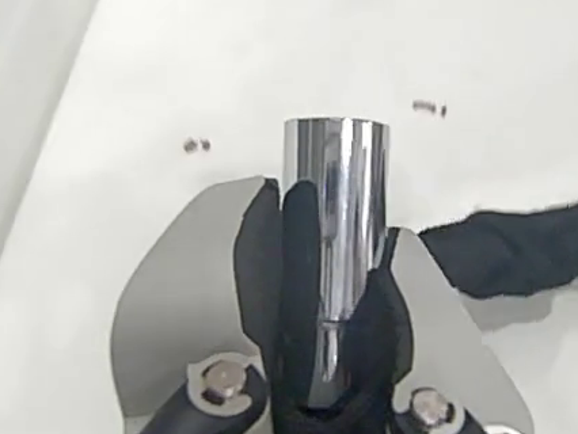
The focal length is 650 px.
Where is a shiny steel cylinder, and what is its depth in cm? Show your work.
Pixel: (334, 159)
Edges: (329, 407), (336, 119)
Size in pixels = √((336 − 329)² + (407 − 119)²) = 288 px
True size ≈ 5.0 cm
Depth = focal length × true size / size in pixels = 650 × 5.0 / 288 = 11.3 cm
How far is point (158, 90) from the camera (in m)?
0.24
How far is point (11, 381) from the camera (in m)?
0.19
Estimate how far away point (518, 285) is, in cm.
17.8
